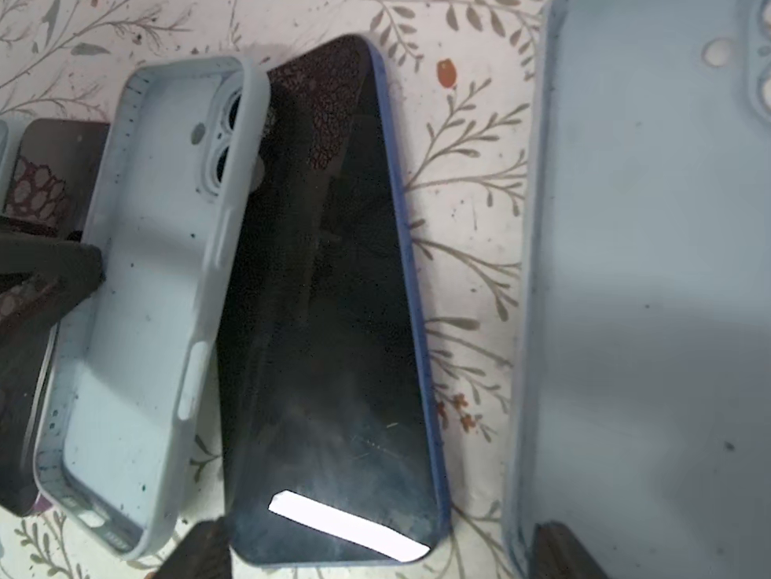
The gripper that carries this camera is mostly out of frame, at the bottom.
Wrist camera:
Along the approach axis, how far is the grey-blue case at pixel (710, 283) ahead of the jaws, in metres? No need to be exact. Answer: 0.05 m
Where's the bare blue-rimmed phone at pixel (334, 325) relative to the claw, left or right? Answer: left
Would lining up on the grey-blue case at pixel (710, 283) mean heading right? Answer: yes
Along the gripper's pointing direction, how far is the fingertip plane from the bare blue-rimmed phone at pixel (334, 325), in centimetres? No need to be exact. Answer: 7 cm
